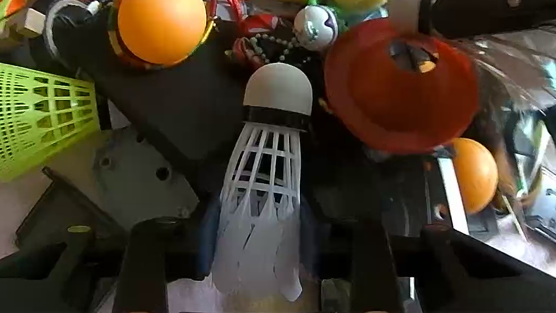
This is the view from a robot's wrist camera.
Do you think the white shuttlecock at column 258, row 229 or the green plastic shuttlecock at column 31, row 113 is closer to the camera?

white shuttlecock

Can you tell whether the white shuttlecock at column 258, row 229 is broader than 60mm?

No

